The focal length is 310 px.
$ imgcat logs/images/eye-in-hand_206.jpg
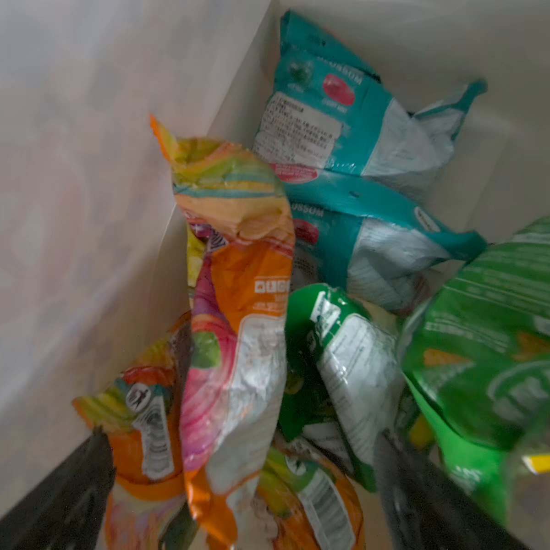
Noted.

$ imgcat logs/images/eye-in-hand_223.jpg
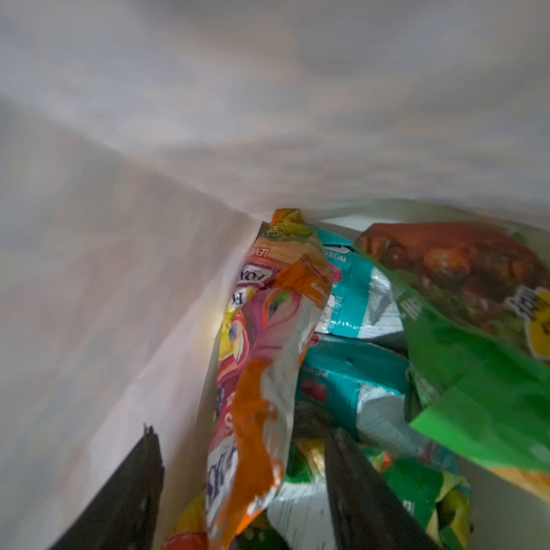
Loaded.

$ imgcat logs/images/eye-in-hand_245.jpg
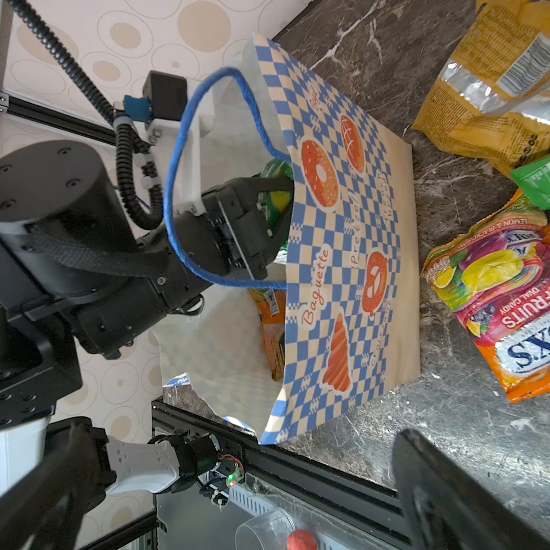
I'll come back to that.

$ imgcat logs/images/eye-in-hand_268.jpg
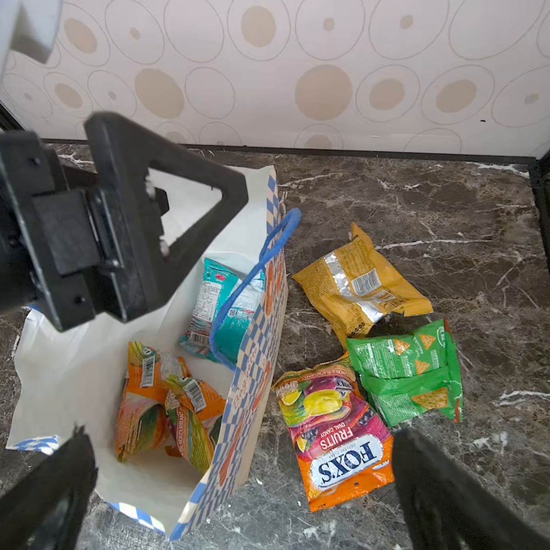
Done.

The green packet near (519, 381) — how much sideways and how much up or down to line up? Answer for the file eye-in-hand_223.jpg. I'd say 8 centimetres to the right and 2 centimetres up.
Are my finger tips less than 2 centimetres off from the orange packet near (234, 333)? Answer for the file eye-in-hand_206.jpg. no
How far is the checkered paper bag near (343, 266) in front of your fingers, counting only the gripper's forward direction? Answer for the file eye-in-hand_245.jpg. I'd say 14 centimetres.
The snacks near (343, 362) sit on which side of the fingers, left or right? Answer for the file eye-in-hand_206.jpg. Looks like right.
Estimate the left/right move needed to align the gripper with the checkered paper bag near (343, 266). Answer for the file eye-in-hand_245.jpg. My estimate is 8 centimetres to the right.
